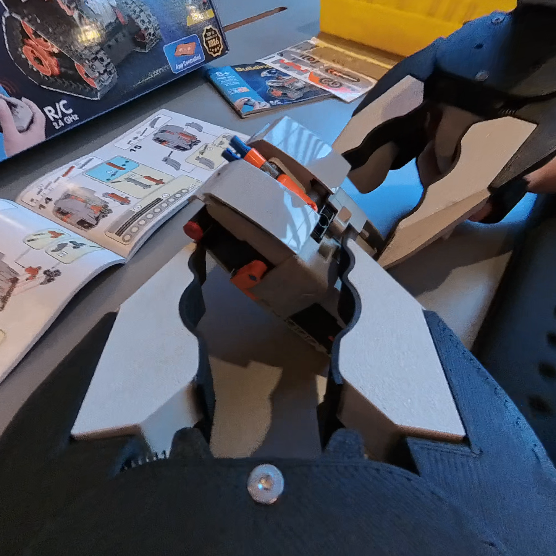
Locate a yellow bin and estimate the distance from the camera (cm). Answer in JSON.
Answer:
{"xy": [404, 2], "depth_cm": 40.4}

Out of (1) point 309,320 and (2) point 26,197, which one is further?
(2) point 26,197

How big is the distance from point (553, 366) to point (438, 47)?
0.622 ft

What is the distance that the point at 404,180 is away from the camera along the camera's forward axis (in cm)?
28.4

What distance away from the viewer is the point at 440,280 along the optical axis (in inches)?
8.63

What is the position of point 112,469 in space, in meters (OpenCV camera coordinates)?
(-0.030, 0.034, 0.056)

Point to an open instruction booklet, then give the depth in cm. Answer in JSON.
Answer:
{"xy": [46, 232], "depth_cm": 21.7}

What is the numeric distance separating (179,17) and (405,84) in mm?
292

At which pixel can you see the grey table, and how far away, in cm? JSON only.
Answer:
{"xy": [26, 359], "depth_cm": 17.9}

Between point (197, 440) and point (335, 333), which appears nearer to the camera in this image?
point (197, 440)

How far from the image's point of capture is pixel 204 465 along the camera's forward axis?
0.175 ft

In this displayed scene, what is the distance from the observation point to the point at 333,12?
47.0 cm

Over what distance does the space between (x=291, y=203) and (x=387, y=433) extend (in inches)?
3.42

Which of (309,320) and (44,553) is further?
(309,320)

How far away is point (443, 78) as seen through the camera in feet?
0.567

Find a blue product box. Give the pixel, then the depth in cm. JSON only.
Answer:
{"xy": [46, 2], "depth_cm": 24.6}

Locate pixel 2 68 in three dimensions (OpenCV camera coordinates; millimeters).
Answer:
(-218, -166, 236)

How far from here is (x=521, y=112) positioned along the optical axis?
0.495ft

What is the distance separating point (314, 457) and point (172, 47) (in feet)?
1.339

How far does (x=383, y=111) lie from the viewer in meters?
0.178

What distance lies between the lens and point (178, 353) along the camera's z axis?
0.257 ft
